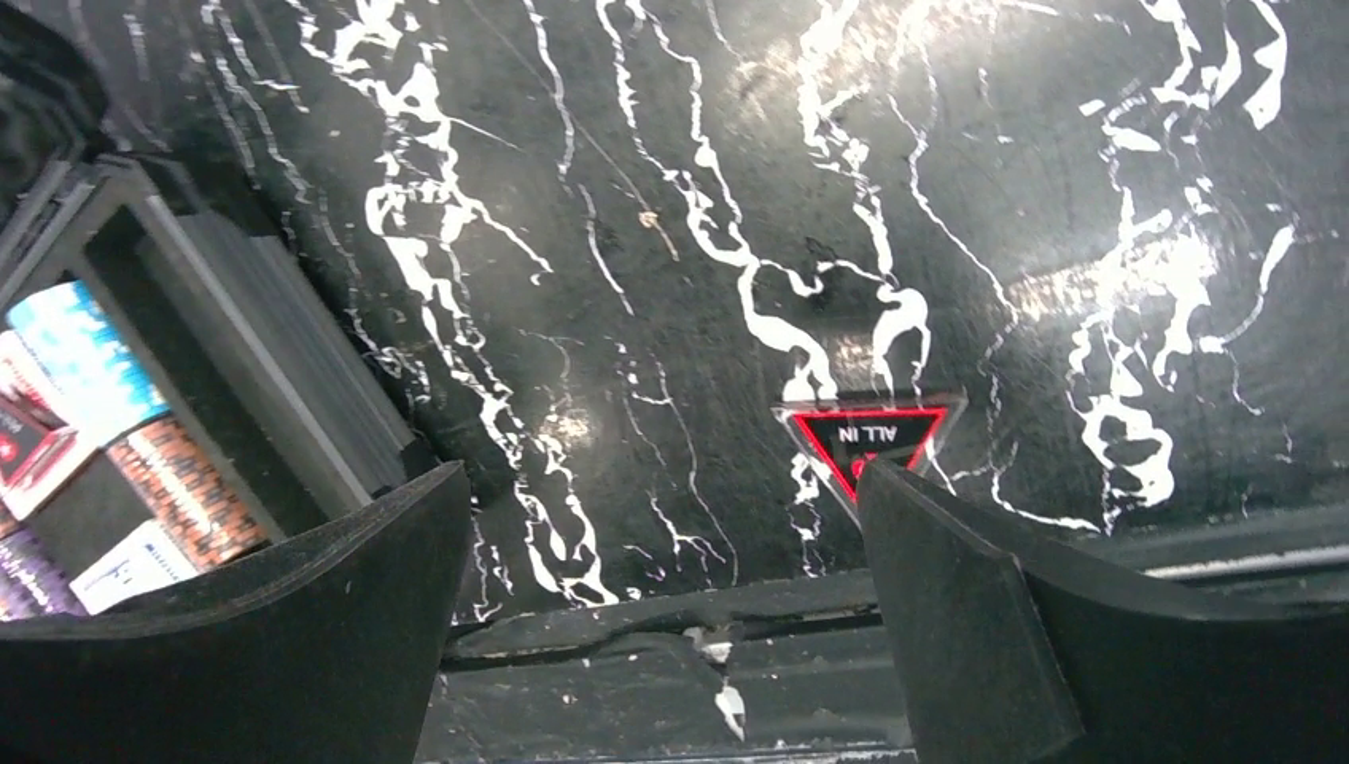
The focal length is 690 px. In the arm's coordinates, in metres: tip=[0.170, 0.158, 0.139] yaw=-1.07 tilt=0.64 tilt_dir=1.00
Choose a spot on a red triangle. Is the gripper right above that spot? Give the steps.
Red triangle: pixel (855, 436)
Going straight down, the gripper lands at: (780, 338)
Offset right in the image ≈ 0.031 m
Offset up in the image ≈ -0.035 m
Image right, in the arm's axes = (cos(yaw), sin(yaw)) = (cos(-1.07), sin(-1.07)) = (0.480, -0.877)
Image up, in the arm's axes = (-sin(yaw), cos(yaw)) = (0.877, 0.480)
Move = offset right × image right + offset up × image up = 0.031 × (0.480, -0.877) + (-0.035) × (0.877, 0.480) = (-0.016, -0.044) m
Goal = tip + move = (0.170, 0.158) + (-0.016, -0.044) = (0.154, 0.114) m
Length of the move = √((-0.016)² + (-0.044)²) = 0.047 m
Lined up (within 0.02 m)? 0.047 ≥ 0.02, so no
